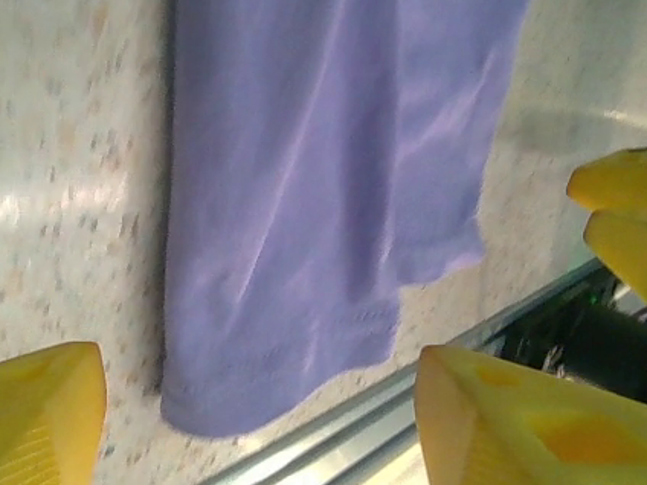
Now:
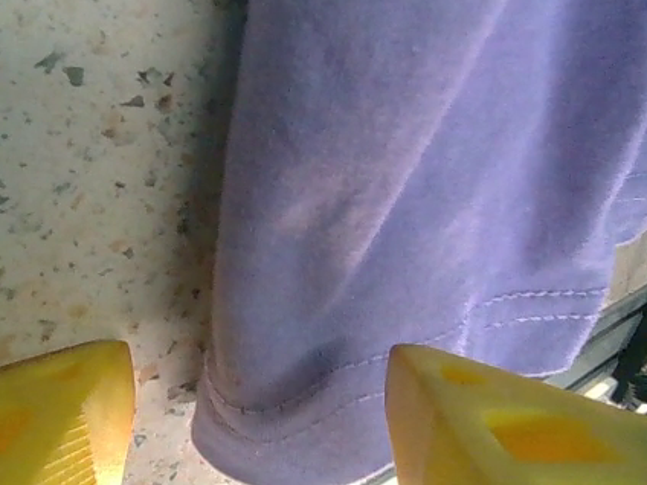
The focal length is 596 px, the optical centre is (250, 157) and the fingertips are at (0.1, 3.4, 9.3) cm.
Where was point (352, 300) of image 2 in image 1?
[239, 319]
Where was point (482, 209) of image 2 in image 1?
[314, 266]
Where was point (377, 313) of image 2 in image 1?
[255, 327]
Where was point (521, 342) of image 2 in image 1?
[354, 349]
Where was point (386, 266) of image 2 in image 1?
[258, 302]
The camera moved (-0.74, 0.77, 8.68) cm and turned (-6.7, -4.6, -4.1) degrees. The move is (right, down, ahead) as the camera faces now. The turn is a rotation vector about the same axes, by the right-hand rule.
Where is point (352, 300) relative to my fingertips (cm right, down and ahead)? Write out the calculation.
In image 1: (239, 319)
Lens distortion: small
Corrected for the turn = (239, 319) rotated by (6.7, 4.6, 4.1) degrees = (278, 247)
Shift in x = 278 − 352 = -74 px
Pixels from centre = 278 − 250 = 28 px
Depth = (focal length × move right − pixels from centre × move ahead) / shift = (596 × (-0.74) − 28 × 8.68) / (-74) = (-441.04 − 243.04) / (-74) = -684.08 / (-74) = 9.2 cm
Right of the camera = (x − centre x) × depth / focal length = (352 − 250) × 9.2 / 596 = 1.6 cm
Down from the camera = (y − centre y) × depth / focal length = (300 − 157) × 9.2 / 596 = 2.2 cm
From the fingertips = (right, down, depth) − fingertips = (1.6, 2.2, 9.2) − (0.1, 3.4, 9.3) = (1.5, -1.2, -0.1) cm
Is that point where the fingertips would close? maybe
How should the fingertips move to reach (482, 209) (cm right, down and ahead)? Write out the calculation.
In image 1: (314, 266)
Lens distortion: small
Corrected for the turn = (314, 266) rotated by (6.7, 4.6, 4.1) degrees = (356, 202)
Shift in x = 356 − 482 = -126 px
Pixels from centre = 356 − 250 = 106 px
Depth = (focal length × move right − pixels from centre × move ahead) / shift = (596 × (-0.74) − 106 × 8.68) / (-126) = (-441.04 − 920.08) / (-126) = -1361.12 / (-126) = 10.8 cm
Right of the camera = (x − centre x) × depth / focal length = (482 − 250) × 10.8 / 596 = 4.2 cm
Down from the camera = (y − centre y) × depth / focal length = (209 − 157) × 10.8 / 596 = 0.9 cm
From the fingertips = (right, down, depth) − fingertips = (4.2, 0.9, 10.8) − (0.1, 3.4, 9.3) = (4.1, -2.5, 1.5) cm
Is that point where the fingertips would close? no
